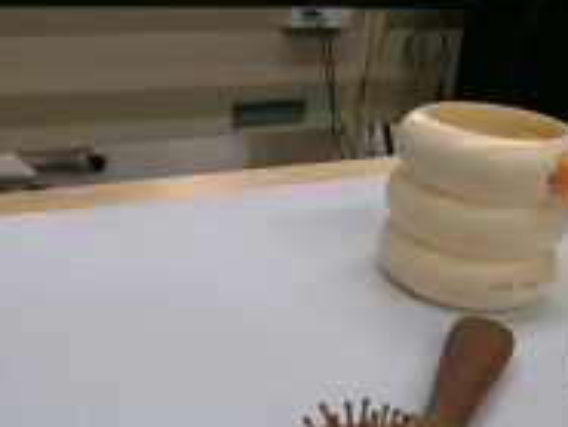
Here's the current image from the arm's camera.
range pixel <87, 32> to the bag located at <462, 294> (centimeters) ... no bag visible
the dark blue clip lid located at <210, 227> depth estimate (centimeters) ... no dark blue clip lid visible
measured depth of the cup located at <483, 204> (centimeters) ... 36.3
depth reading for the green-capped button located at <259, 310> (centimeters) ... green-capped button not found
